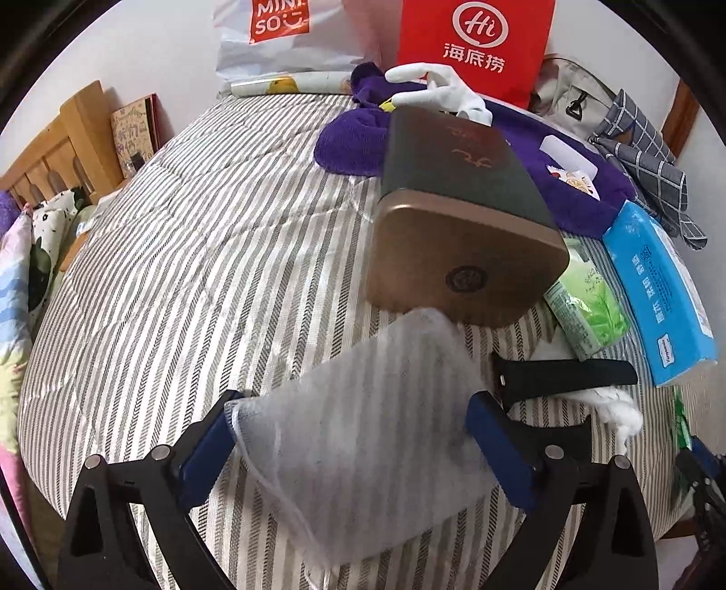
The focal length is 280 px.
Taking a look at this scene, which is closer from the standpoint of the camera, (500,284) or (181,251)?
(500,284)

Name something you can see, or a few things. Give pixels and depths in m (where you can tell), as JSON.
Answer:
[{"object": "white wad", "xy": [622, 413]}, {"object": "translucent white foam pouch", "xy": [367, 435], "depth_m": 0.109}, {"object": "purple towel", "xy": [563, 208], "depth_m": 0.175}, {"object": "striped bed cover", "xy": [190, 253], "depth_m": 0.149}, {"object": "green wipes pack", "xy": [587, 304], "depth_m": 0.118}]

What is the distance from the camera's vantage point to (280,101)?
286 mm

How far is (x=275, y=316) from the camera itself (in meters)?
0.133

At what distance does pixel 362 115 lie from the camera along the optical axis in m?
0.178

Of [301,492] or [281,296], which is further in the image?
[281,296]

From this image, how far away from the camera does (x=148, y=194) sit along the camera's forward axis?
18.3 centimetres

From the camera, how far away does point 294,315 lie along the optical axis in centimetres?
13.4

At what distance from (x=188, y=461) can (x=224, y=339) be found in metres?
0.073

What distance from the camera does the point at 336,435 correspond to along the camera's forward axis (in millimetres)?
108

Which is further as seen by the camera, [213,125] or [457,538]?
[213,125]

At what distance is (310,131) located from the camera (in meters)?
0.235

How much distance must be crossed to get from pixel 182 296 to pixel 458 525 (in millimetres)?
181

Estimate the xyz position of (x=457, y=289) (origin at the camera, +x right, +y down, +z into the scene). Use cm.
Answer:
(4.2, -1.1, 11.4)

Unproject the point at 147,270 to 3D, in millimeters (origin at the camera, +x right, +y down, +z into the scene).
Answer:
(-137, -29, 142)

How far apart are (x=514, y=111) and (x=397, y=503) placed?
1.454 feet

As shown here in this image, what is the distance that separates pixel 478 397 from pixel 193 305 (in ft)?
0.479

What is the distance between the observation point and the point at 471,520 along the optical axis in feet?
0.298
